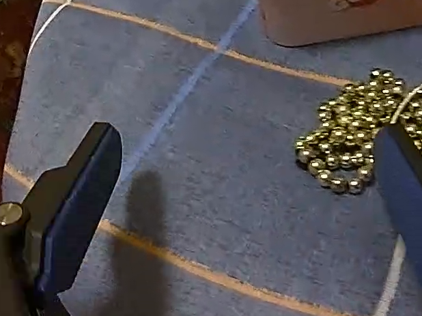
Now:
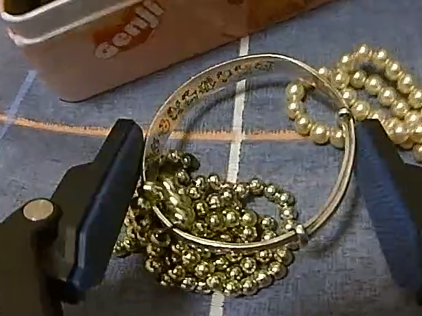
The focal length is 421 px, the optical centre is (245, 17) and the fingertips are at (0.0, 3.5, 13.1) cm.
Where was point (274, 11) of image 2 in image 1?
out of view
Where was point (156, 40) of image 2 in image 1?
[379, 6]
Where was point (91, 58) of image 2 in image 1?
[322, 7]
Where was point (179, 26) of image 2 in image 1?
out of view
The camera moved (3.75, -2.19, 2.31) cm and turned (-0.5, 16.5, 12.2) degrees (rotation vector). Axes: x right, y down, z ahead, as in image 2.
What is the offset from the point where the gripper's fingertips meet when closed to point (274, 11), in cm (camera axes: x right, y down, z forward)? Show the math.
Match in image 1: out of view, so can't triangulate
Depth by eye: about 17.0 cm
Right of the camera = (x - centre x) * depth / focal length = (274 - 245) * 17.0 / 421 = 1.2 cm
Down from the camera = (y - centre y) * depth / focal length = (11 - 17) * 17.0 / 421 = -0.2 cm
Offset = (right, down, depth) - fingertips = (1.2, -0.2, 17.0) - (0.0, 3.5, 13.1) = (1.2, -3.7, 3.9) cm
Between the fingers? no
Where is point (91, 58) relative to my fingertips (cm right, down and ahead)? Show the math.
Match in image 1: (322, 7)
Lens distortion: too large to triangulate
Depth by eye: about 14.5 cm
Right of the camera: about -5.6 cm
Down from the camera: about 1.5 cm
Offset = (right, down, depth) - fingertips = (-5.6, 1.5, 14.5) - (0.0, 3.5, 13.1) = (-5.6, -2.0, 1.4) cm
Between the fingers? no
